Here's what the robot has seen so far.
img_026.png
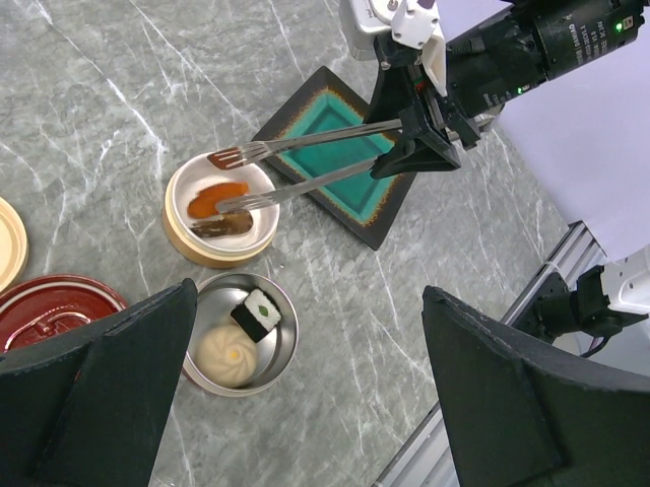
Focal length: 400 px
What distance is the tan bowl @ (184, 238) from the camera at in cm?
Approximately 37.8 centimeters
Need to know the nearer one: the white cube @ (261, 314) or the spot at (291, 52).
The white cube @ (261, 314)
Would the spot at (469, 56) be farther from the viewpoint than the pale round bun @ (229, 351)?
No
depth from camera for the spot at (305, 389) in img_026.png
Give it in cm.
Approximately 43.0 centimeters
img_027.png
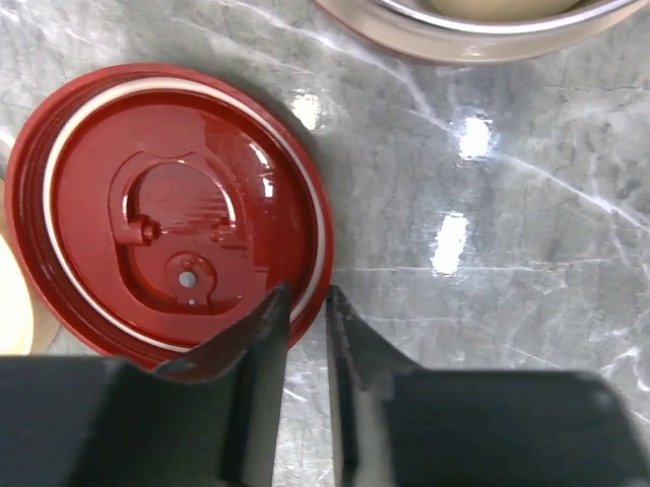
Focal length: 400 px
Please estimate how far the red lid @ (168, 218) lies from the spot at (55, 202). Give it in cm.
Approximately 4.2 centimeters
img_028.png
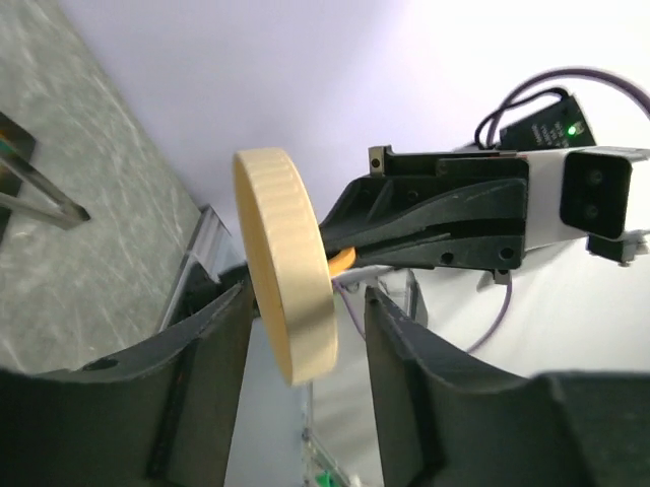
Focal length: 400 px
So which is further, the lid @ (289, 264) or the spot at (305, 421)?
The spot at (305, 421)
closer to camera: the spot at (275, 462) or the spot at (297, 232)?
The spot at (297, 232)
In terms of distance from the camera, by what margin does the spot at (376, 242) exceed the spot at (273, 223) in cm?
Approximately 6.2 centimeters
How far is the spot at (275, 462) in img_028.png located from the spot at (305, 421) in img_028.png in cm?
Approximately 21.6 centimeters
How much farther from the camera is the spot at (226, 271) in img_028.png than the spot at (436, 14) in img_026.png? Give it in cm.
41.2 centimeters
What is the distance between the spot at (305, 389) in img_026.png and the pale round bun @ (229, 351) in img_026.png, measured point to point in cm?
Approximately 11.3 centimeters
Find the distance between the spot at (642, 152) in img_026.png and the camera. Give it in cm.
Approximately 69.9 centimeters
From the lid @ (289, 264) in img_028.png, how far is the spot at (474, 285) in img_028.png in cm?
Approximately 110.8 centimeters
